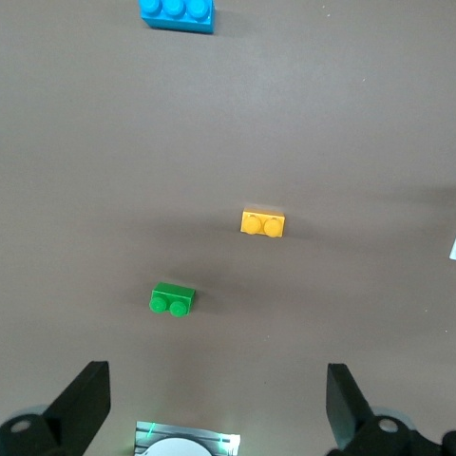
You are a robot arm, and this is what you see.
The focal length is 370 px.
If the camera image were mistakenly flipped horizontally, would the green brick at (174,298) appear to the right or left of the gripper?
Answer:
right
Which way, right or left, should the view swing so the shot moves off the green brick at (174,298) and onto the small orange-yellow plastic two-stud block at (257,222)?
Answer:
right
